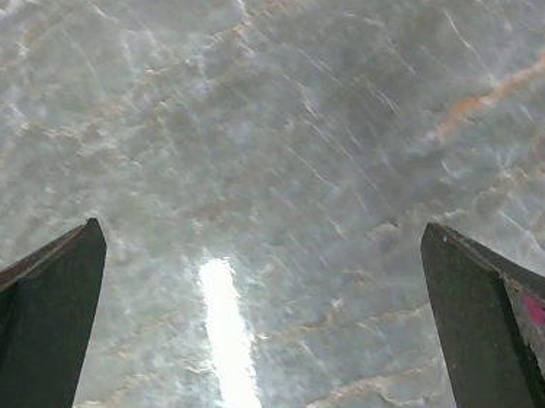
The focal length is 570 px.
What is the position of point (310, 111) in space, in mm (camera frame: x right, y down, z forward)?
(19, -47, 284)

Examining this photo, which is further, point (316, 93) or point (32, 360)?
point (316, 93)

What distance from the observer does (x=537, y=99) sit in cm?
25.6

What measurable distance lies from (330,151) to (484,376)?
0.179 metres

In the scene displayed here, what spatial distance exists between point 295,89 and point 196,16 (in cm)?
7.0

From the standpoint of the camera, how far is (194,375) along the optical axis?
29.8 cm

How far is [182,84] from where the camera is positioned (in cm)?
30.2

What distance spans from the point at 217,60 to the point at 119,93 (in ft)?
0.195

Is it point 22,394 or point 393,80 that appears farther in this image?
point 393,80

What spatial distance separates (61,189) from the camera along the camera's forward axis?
0.321 m

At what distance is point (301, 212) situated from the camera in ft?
0.933

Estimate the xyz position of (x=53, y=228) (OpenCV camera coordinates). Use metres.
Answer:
(-0.124, 0.014, 0.321)

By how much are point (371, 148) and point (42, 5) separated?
8.32 inches

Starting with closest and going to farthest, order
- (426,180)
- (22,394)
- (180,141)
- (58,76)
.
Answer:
(22,394), (426,180), (180,141), (58,76)

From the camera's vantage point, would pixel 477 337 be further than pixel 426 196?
No

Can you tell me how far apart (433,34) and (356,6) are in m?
0.041

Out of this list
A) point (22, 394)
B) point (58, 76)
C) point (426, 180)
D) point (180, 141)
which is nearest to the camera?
point (22, 394)

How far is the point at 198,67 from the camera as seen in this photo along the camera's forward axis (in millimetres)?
300

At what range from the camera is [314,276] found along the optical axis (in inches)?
11.12

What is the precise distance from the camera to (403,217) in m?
0.272

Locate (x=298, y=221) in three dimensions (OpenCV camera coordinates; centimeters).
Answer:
(1.3, 0.8, 28.5)

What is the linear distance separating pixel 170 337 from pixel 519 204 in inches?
7.26

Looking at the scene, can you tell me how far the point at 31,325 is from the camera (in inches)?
4.16
